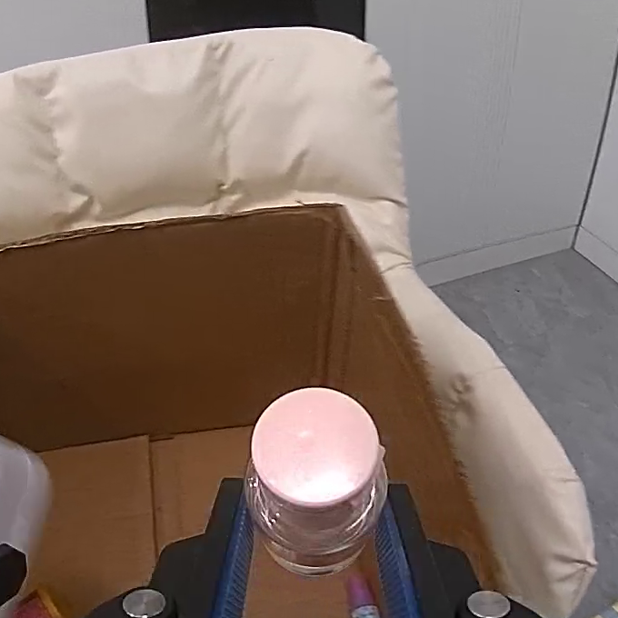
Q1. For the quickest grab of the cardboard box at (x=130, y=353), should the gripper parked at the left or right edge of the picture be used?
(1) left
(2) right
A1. (1) left

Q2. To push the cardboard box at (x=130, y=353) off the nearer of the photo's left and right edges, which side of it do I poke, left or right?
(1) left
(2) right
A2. (2) right

